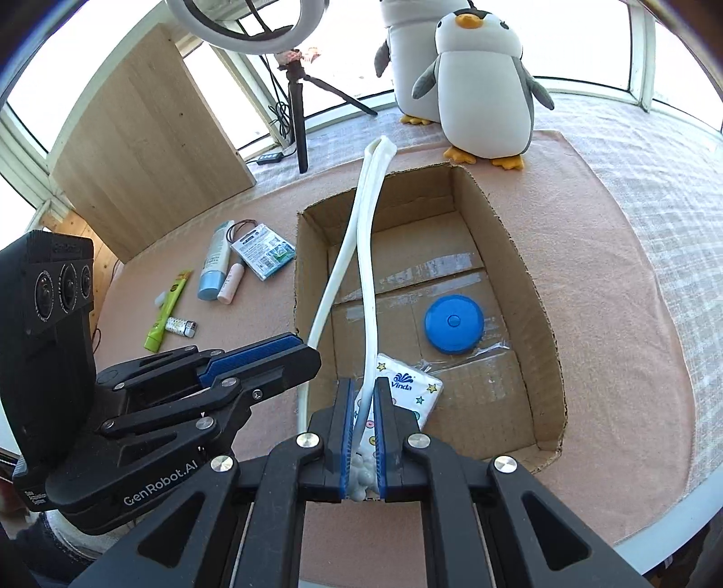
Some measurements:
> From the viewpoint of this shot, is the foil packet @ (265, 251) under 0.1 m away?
nope
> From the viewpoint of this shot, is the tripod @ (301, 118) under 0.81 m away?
yep
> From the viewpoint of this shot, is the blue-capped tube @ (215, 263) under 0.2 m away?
nope
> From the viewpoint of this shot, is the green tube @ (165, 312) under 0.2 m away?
nope
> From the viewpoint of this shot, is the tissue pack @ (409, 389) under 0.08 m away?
nope
